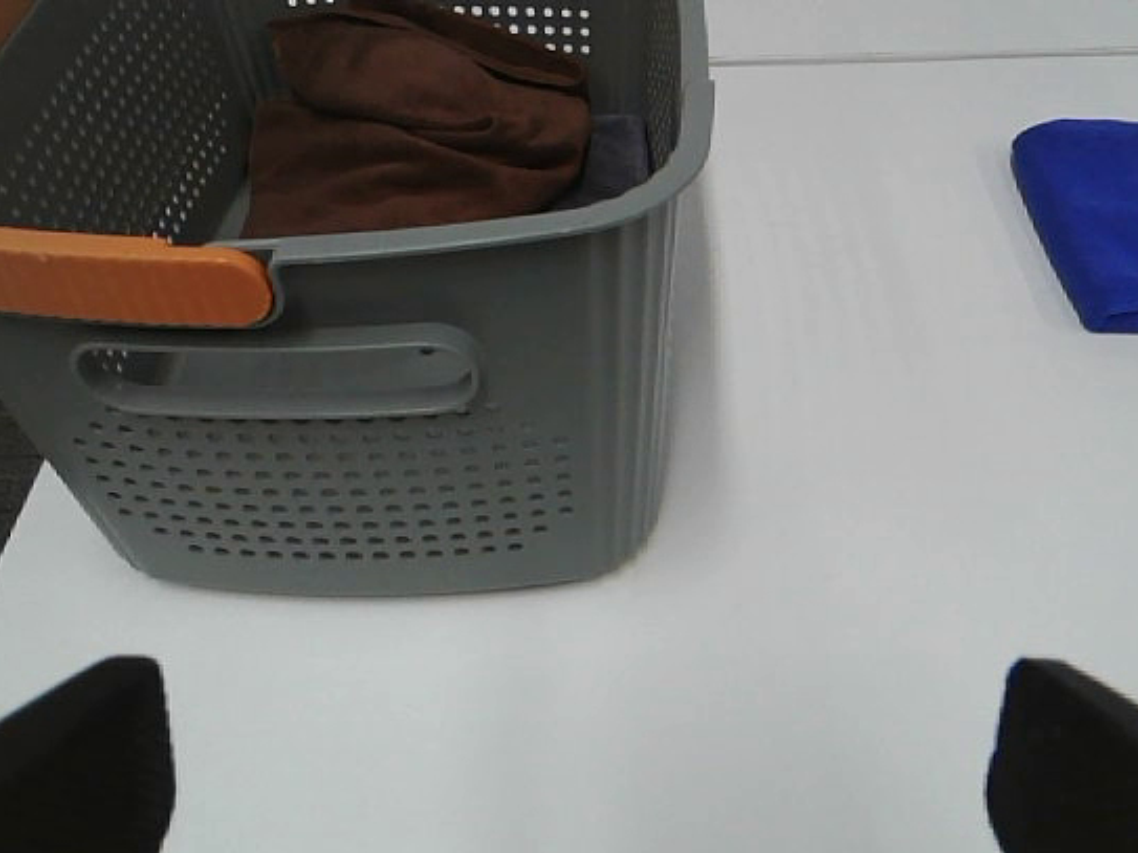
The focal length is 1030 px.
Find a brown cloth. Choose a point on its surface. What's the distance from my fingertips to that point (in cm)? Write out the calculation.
Where the fingertips would meet: pixel (586, 729), depth ≈ 12.1 cm
Brown cloth: pixel (426, 116), depth ≈ 51.0 cm
Ahead = object depth - fingertip depth = 51.0 - 12.1 = 38.9 cm
Right of the fingertips ≈ -7.9 cm
Down from the fingertips ≈ -19.9 cm
Distance = √(ahead² + right² + down²) = √(38.9² + (-7.9)² + (-19.9)²) = 44.4 cm
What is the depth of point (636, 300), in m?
0.286
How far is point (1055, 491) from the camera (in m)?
0.434
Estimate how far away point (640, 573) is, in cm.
41.7
